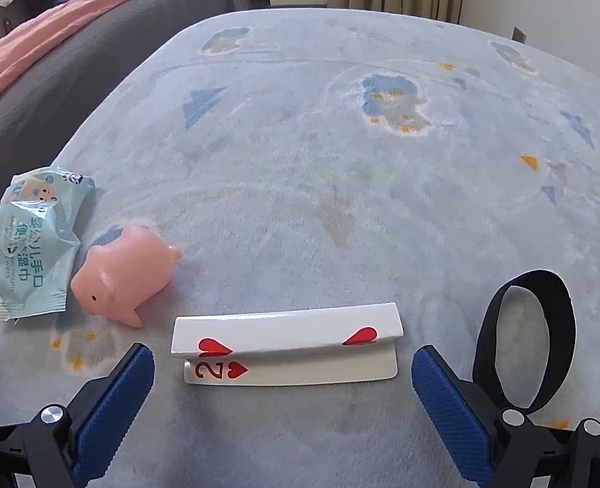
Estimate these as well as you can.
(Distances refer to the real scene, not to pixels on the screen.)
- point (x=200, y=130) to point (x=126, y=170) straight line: 5.7 centimetres
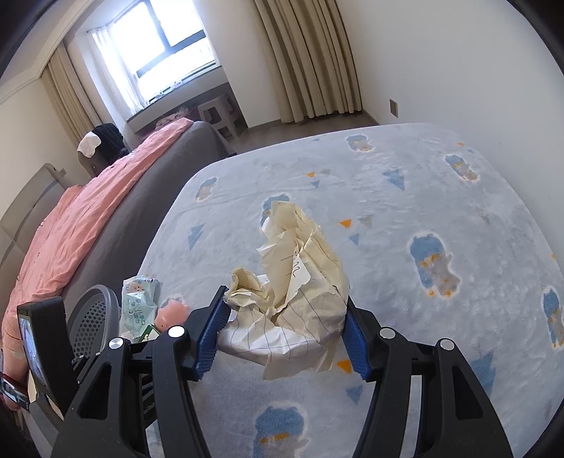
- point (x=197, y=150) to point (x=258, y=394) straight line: 99.4 centimetres
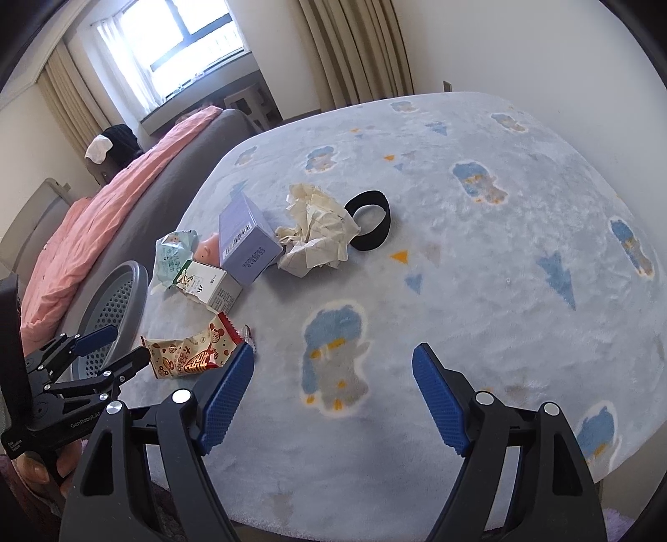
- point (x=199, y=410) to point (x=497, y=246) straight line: 23.5 centimetres
